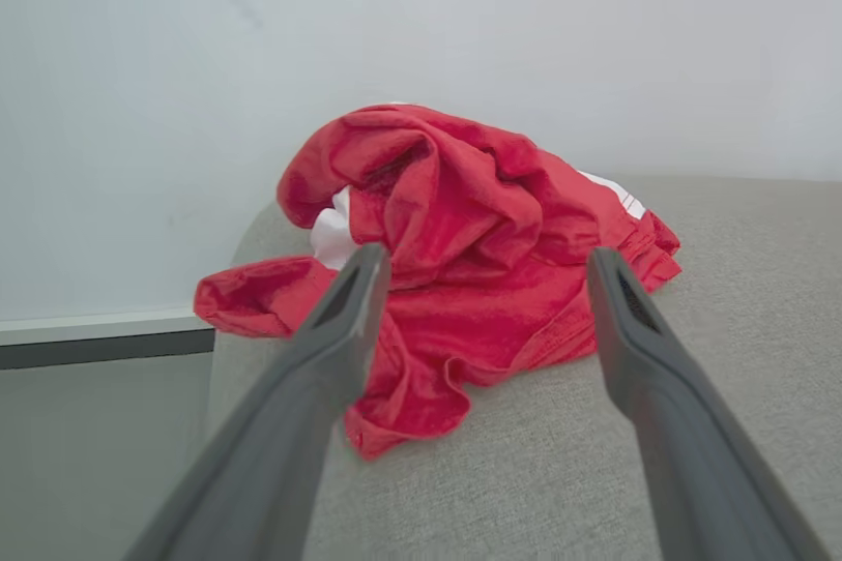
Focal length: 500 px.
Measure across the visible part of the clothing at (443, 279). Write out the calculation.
Actual size ≈ 16.3 cm
Endpoints: (297, 154), (544, 366)
Size in pixels = √((544 − 297)² + (366 − 154)²) = 326 px
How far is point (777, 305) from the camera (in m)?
0.348
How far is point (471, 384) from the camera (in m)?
0.246
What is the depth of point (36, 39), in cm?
41.1
